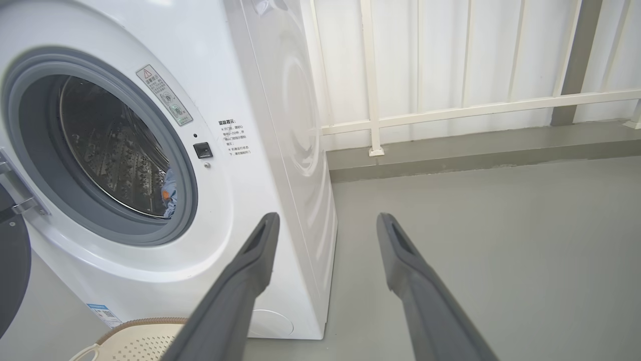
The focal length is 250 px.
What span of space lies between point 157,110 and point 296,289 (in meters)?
0.342

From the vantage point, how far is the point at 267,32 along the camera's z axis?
1.061 feet

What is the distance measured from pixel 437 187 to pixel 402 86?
0.422 meters

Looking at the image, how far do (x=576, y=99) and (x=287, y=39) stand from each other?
1.164m

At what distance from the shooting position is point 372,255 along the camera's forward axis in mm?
693

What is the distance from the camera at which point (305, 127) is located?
477mm

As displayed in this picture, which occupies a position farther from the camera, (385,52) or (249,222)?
(385,52)

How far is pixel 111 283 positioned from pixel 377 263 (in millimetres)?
611

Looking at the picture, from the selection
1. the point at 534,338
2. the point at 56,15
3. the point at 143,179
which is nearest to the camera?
the point at 56,15

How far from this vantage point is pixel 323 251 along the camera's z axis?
1.835 feet

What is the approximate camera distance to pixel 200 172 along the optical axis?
1.141ft

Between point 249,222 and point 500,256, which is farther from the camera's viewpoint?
point 500,256

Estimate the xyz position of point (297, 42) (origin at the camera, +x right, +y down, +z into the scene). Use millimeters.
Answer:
(-41, -253, 453)

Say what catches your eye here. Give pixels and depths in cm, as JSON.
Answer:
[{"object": "white railing", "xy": [451, 114], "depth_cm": 97.1}]

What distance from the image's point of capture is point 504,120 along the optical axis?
1046 mm

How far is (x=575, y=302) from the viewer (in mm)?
469

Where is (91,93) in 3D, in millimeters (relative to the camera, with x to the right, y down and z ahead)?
(-472, -176, 488)

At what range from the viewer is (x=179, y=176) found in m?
0.353
